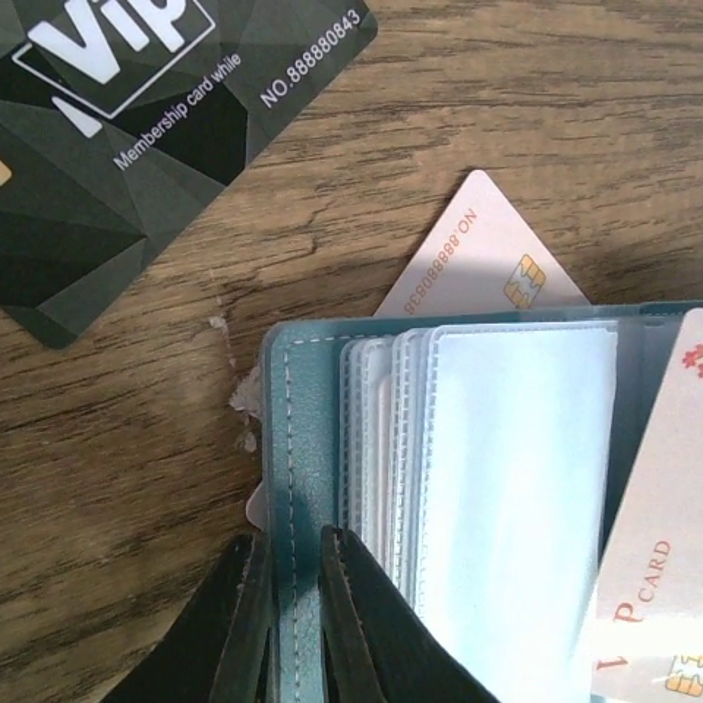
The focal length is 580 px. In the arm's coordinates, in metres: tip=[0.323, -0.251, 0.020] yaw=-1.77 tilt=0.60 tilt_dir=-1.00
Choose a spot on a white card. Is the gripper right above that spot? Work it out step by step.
White card: at (670, 630)
Going straight down, the gripper lands at: (291, 561)
Gap right in the picture ≈ 0.080 m
Gap up in the picture ≈ -0.024 m
Picture right, in the arm's axes = (cos(yaw), sin(yaw)) = (cos(-1.77), sin(-1.77)) = (-0.198, -0.980)
Picture up, in the arm's axes = (-sin(yaw), cos(yaw)) = (0.980, -0.198)
Move = gap right × picture right + gap up × picture up = 0.080 × (-0.198, -0.980) + (-0.024) × (0.980, -0.198) = (-0.039, -0.074) m
Goal = tip + move = (0.323, -0.251) + (-0.039, -0.074) = (0.284, -0.325) m
Distance to move = √((-0.039)² + (-0.074)²) = 0.084 m
Lined up (within 0.02 m)? 0.084 ≥ 0.02, so no
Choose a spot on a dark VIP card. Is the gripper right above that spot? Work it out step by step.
Dark VIP card: at (47, 138)
Going straight down, the gripper lands at: (291, 561)
Gap right in the picture ≈ -0.036 m
Gap up in the picture ≈ 0.068 m
Picture right, in the arm's axes = (cos(yaw), sin(yaw)) = (cos(-1.77), sin(-1.77)) = (-0.198, -0.980)
Picture up, in the arm's axes = (-sin(yaw), cos(yaw)) = (0.980, -0.198)
Move = gap right × picture right + gap up × picture up = -0.036 × (-0.198, -0.980) + 0.068 × (0.980, -0.198) = (0.074, 0.022) m
Goal = tip + move = (0.323, -0.251) + (0.074, 0.022) = (0.397, -0.229) m
Distance to move = √(0.074² + 0.022²) = 0.077 m
Lined up (within 0.02 m)? 0.077 ≥ 0.02, so no
